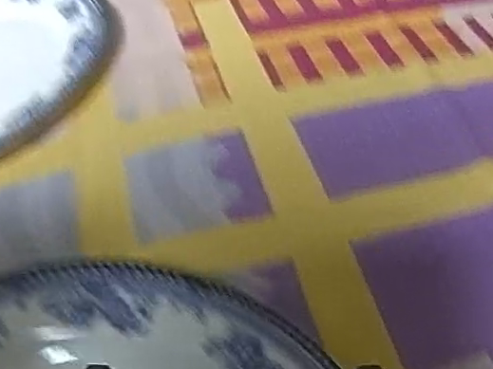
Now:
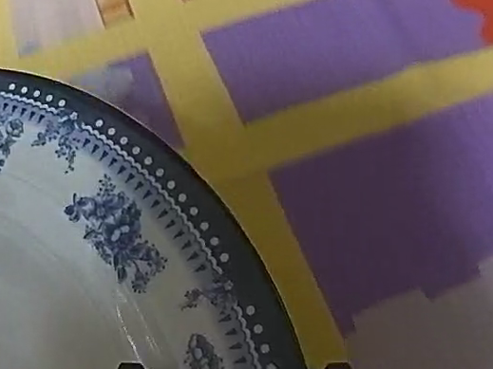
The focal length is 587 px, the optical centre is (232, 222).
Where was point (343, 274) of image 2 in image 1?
[417, 338]
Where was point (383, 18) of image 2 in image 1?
[456, 118]
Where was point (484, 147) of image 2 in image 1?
out of view
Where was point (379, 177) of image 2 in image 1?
[452, 255]
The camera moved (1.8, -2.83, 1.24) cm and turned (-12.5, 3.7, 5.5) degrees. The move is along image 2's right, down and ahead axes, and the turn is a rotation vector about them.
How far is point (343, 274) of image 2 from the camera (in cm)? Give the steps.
Match in image 1: (417, 338)
Lens distortion: too large to triangulate
Depth by eye ≈ 20.7 cm
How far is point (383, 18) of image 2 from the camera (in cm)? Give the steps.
Match in image 1: (456, 118)
Lens distortion: too large to triangulate
Depth by eye ≈ 26.0 cm
